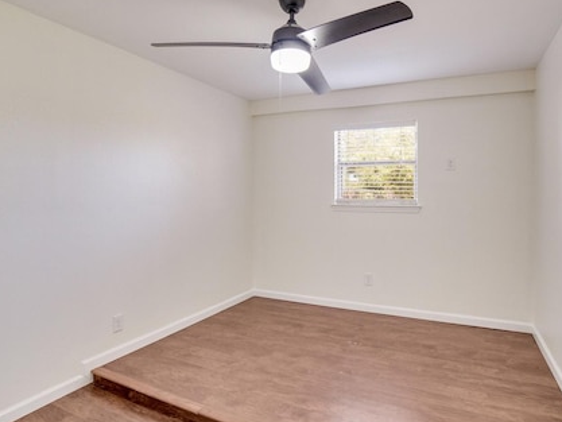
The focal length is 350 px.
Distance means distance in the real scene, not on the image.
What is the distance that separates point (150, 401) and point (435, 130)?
10.7ft

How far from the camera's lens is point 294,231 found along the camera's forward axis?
4146 mm

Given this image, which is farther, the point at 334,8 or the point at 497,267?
the point at 497,267

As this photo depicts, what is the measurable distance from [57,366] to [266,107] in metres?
3.12

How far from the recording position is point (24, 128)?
7.33 feet

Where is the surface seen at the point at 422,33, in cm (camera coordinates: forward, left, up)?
(229, -99, 123)

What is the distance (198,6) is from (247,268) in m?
2.97

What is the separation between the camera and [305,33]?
1.70 meters

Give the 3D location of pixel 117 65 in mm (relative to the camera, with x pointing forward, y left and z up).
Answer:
(2754, 1233, 1122)

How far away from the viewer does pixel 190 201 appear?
11.4 feet

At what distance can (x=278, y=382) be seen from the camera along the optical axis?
238 centimetres

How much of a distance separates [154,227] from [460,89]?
3.08 meters

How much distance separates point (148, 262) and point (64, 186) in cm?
92

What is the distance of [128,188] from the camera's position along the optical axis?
2.86m

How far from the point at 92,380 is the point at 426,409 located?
2264mm

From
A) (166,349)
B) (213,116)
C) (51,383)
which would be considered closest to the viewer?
(51,383)

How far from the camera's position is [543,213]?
8.33ft

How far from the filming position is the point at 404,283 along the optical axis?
3.53 metres

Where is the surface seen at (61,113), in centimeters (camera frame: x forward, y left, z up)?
(241, 143, 65)

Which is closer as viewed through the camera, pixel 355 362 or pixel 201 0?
pixel 201 0

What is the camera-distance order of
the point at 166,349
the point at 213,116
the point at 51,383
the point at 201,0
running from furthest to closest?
the point at 213,116 → the point at 166,349 → the point at 51,383 → the point at 201,0

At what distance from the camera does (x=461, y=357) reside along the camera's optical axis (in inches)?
103

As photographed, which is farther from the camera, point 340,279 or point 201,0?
point 340,279
